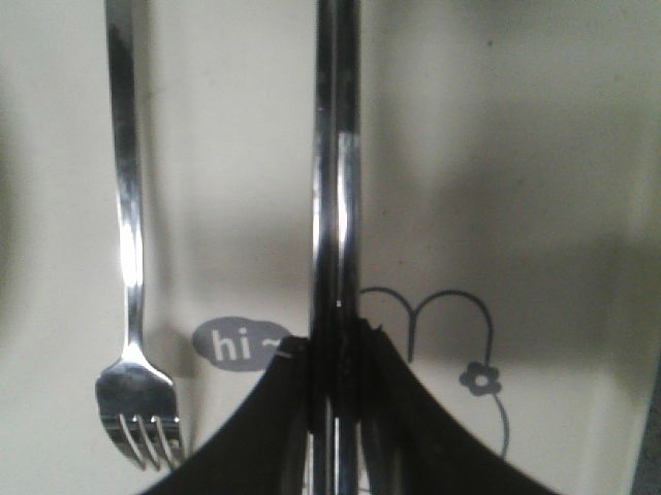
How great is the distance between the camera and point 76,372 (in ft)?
0.530

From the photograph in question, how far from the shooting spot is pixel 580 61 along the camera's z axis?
12.8 cm

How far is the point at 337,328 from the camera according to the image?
11.5cm

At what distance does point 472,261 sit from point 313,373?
5.7 cm

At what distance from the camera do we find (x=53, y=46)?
0.137 meters

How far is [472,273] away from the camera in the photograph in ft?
0.470

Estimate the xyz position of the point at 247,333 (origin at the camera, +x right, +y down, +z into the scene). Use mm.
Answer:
(-24, 30, 154)

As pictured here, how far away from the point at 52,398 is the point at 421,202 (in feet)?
0.433

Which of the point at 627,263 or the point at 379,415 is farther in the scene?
the point at 627,263

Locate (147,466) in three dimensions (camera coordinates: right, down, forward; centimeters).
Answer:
(-5.9, 7.6, 16.8)

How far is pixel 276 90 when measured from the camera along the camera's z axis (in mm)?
136

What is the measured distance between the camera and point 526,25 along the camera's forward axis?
0.127 metres

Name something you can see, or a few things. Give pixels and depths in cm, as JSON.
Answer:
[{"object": "fork", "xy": [130, 310], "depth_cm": 14.7}, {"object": "chopsticks", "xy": [336, 175], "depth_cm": 11.4}]

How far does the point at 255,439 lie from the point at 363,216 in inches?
3.12

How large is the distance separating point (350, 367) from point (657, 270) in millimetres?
90

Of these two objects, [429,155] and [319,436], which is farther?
[429,155]

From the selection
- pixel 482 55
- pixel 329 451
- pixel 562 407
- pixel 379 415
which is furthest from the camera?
pixel 562 407

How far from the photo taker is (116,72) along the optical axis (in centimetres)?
13.5
